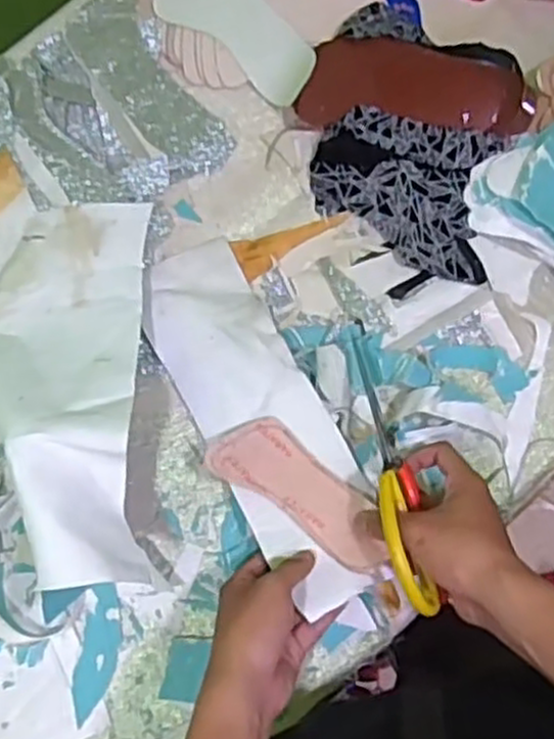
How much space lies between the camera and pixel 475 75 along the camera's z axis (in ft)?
2.18

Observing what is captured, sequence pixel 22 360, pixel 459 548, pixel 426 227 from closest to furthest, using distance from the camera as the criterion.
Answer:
1. pixel 459 548
2. pixel 22 360
3. pixel 426 227

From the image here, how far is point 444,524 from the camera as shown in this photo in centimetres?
53.6

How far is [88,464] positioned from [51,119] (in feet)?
1.05

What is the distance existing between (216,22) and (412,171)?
0.22 m

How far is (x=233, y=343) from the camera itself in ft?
2.14

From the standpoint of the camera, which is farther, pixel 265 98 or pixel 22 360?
pixel 265 98

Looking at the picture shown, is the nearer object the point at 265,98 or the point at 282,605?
the point at 282,605

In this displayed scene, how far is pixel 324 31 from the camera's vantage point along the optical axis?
0.69 m

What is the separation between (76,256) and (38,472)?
20.7 centimetres

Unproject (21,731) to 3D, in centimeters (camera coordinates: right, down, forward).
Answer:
(-20.2, 28.6, 62.1)

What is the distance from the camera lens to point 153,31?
2.332 ft

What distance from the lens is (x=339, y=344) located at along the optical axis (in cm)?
66.0

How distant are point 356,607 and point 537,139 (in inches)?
16.70

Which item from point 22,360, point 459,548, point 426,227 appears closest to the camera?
point 459,548

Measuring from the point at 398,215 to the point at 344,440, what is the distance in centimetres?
20.1

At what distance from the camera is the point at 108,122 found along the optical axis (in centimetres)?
69.6

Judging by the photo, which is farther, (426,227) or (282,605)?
(426,227)

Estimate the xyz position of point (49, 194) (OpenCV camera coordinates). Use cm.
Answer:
(-18.9, -14.6, 66.7)

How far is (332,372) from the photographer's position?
2.080 ft

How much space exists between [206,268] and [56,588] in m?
0.30

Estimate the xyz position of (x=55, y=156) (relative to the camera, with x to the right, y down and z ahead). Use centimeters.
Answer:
(-18.7, -17.9, 67.7)

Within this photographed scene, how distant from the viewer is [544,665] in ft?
1.51
